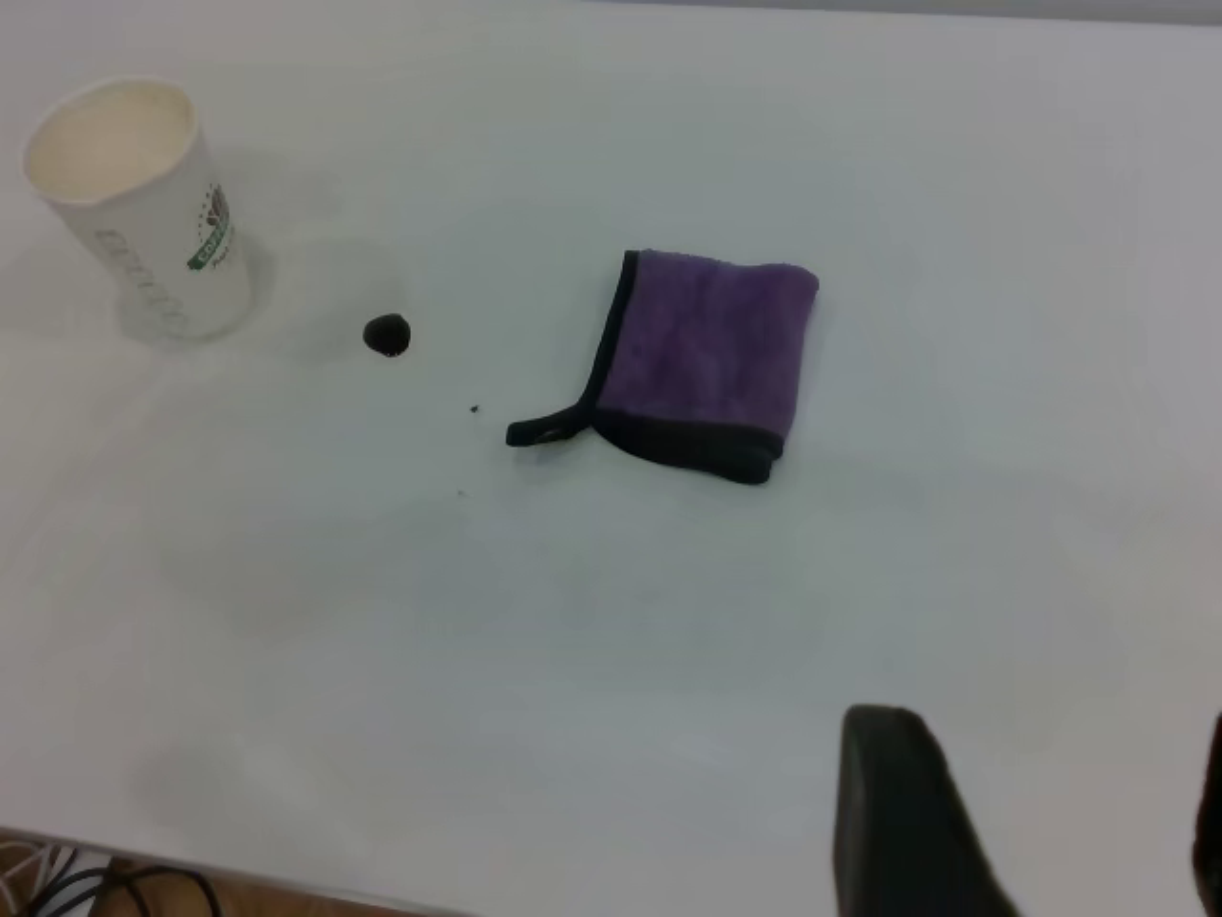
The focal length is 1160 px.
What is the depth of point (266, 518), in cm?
57.9
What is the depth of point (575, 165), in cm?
69.7
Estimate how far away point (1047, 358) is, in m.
0.585
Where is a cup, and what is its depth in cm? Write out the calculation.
Location: (117, 157)
Edges: (91, 87), (177, 336)
Size in the image = sqrt((177 - 91)**2 + (336 - 87)**2) = 263 px
Physical size ~ 13.4 cm
Depth = focal length * physical size / size in the image = 1160 * 13.4 / 263 = 59.1 cm
